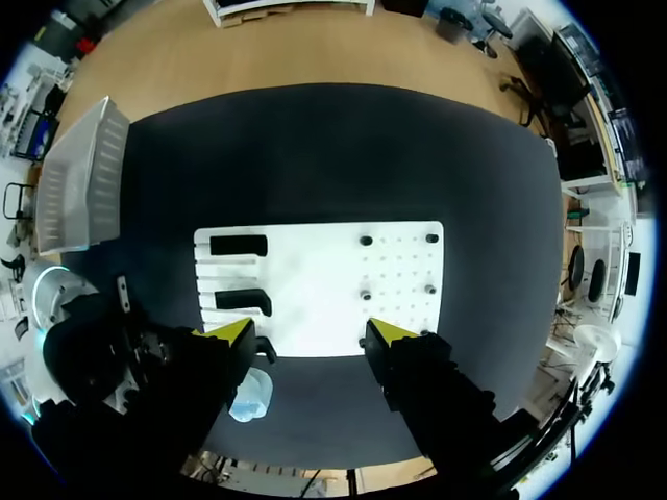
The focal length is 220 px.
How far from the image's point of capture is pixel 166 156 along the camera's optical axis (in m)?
0.235

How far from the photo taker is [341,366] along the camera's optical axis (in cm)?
24.6

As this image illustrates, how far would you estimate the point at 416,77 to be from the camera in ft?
0.761

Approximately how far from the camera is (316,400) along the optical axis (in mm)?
249

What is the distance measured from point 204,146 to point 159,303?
8.78 inches

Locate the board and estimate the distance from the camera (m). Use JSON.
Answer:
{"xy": [324, 282], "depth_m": 0.236}

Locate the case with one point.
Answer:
[251, 396]

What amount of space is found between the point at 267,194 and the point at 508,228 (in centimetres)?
33.7

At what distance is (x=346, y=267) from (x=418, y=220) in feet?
0.329

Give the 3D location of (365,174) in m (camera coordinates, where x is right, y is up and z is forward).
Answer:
(0.051, 0.077, 0.236)

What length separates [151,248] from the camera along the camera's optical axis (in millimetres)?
240

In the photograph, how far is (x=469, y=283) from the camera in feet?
0.788

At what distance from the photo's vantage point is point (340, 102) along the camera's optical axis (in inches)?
9.15

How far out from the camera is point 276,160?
23.5 cm

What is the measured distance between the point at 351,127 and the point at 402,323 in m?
0.241

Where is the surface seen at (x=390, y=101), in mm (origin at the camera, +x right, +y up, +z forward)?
(91, 183, 232)
